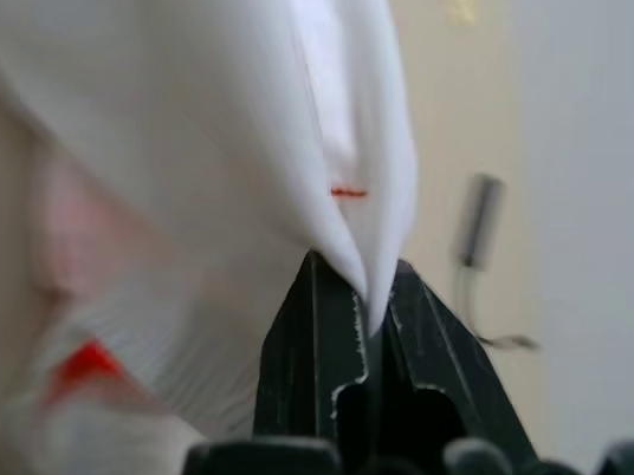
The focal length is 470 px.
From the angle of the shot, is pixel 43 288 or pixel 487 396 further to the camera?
pixel 43 288

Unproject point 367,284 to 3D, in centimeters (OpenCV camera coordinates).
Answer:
(0.7, 0.7, 7.0)

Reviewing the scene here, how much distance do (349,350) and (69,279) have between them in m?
0.110

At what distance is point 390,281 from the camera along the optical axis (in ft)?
0.229

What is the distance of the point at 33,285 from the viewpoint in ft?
0.472

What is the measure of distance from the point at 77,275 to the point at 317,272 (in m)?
0.099

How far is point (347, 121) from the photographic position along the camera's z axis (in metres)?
0.083

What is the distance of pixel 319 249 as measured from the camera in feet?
0.237

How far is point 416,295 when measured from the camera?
6.9 cm

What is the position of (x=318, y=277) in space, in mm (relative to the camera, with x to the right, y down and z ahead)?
(0, 6, 69)

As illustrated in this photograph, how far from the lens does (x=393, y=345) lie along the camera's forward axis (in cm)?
6.4

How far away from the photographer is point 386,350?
6.5 centimetres

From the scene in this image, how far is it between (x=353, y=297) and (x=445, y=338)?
0.55 inches

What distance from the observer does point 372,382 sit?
0.201 ft

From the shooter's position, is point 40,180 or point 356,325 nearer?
point 356,325

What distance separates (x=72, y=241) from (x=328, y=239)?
100mm

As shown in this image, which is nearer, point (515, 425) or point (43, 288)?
point (515, 425)

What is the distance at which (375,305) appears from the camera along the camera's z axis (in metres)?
0.068

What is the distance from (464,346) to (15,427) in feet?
0.443

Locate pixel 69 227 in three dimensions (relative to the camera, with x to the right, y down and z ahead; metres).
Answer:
(-0.073, -0.003, 0.137)

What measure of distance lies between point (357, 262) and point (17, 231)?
121mm
